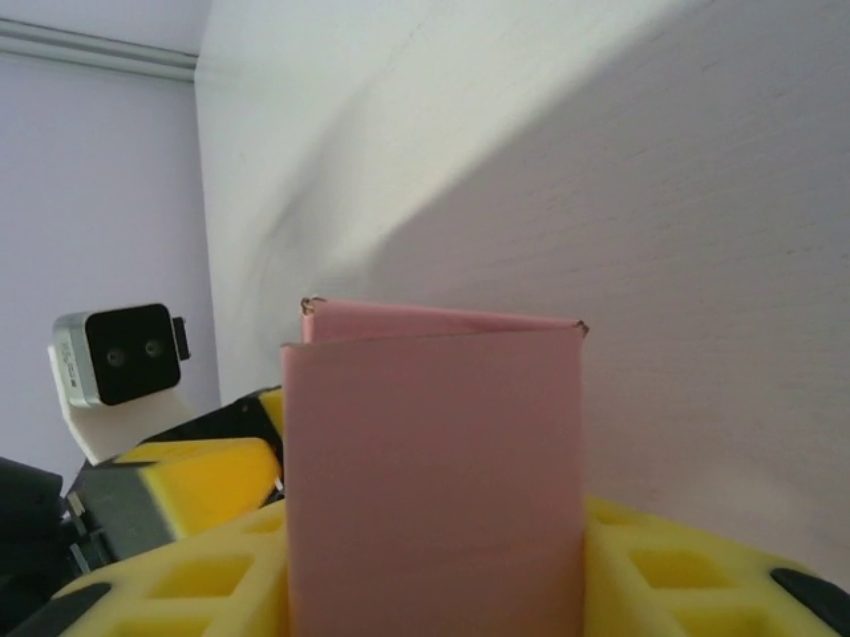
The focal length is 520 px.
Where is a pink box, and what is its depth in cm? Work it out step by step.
Pixel: (434, 514)
Edges: (286, 468), (581, 468)
Apparent size = 581 − 286 = 295 px
Real size ≈ 4.0 cm
Depth = focal length × real size ÷ apparent size = 520 × 4.0 ÷ 295 = 7.1 cm
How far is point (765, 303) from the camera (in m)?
0.10
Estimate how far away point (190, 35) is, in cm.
62.6
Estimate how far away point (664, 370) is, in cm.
11.7
